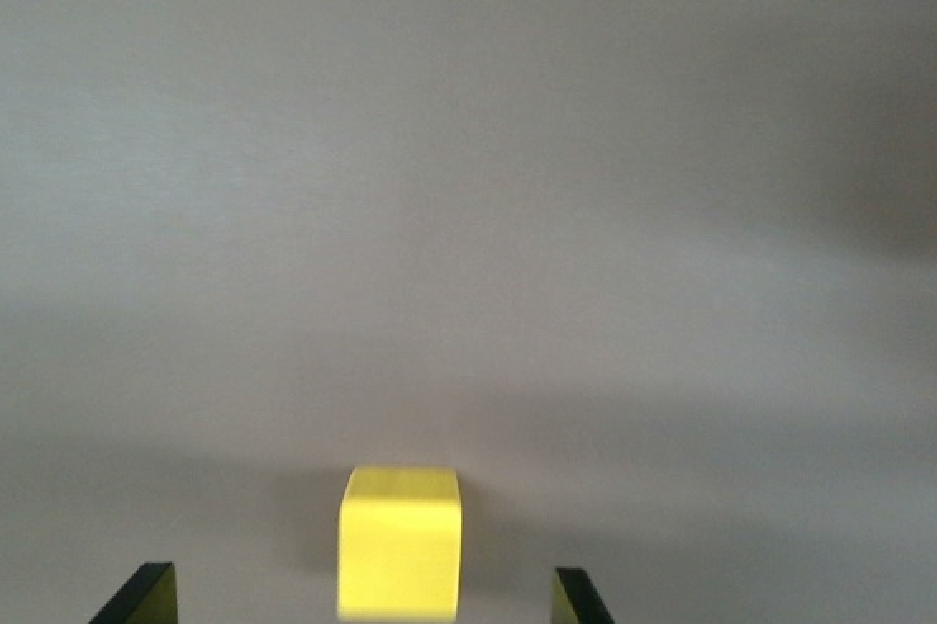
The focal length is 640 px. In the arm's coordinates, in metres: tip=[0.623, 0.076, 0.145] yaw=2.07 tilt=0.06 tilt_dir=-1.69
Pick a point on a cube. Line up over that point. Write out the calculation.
Cube: pixel (402, 543)
Going straight down, the gripper lands at: (401, 454)
Gap right in the picture: about 0.003 m
Gap up in the picture: about -0.024 m
Picture right, in the arm's axes = (cos(yaw), sin(yaw)) = (cos(2.07), sin(2.07)) = (-0.479, 0.878)
Picture up, in the arm's axes = (-sin(yaw), cos(yaw)) = (-0.878, -0.479)
Move = gap right * picture right + gap up * picture up = 0.003 * (-0.479, 0.878) + (-0.024) * (-0.878, -0.479) = (0.020, 0.014) m
Goal = tip + move = (0.623, 0.076) + (0.020, 0.014) = (0.643, 0.090) m
Distance to move = sqrt(0.020^2 + 0.014^2) = 0.024 m
Lined up already (within 0.02 m)? 0.024 >= 0.02, so no
